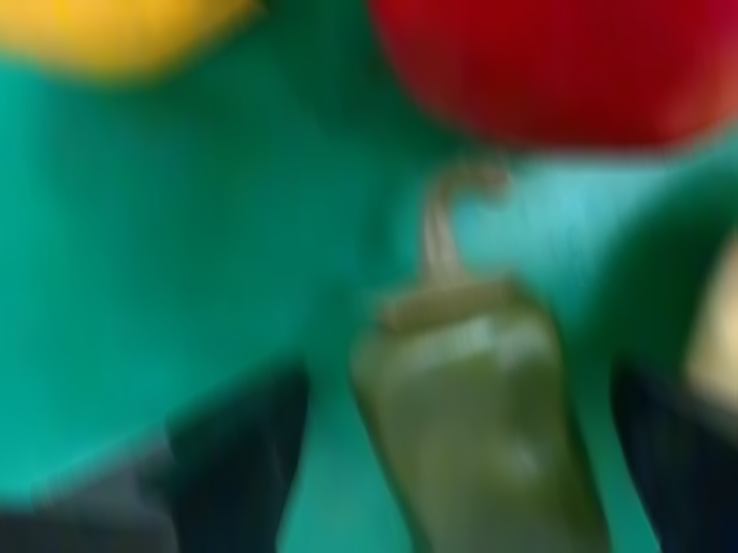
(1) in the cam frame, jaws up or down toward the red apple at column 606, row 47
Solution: up
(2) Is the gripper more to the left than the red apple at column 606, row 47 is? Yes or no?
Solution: yes
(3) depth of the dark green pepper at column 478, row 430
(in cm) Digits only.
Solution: 8.5
